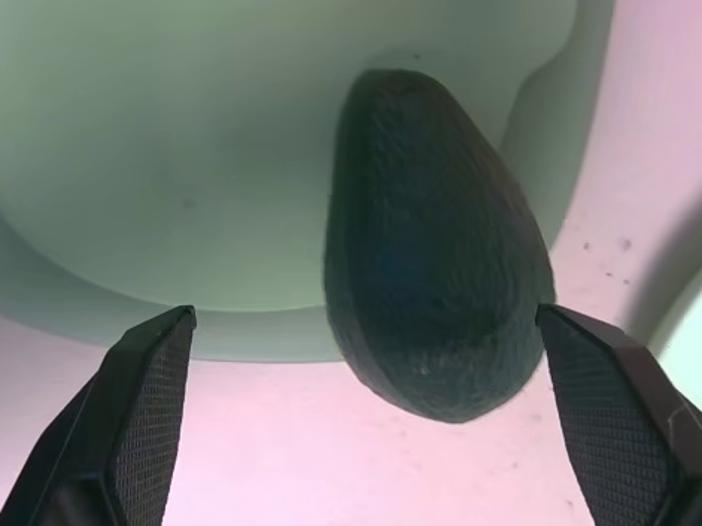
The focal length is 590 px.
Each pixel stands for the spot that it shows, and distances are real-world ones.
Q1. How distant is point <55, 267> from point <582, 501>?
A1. 19.4 centimeters

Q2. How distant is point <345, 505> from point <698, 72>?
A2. 17.3 centimeters

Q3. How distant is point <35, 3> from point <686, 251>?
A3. 20.1 centimeters

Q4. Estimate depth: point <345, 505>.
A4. 19.7 centimeters

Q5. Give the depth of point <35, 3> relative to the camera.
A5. 15.1 centimeters

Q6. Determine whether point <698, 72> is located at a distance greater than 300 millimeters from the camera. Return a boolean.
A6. false

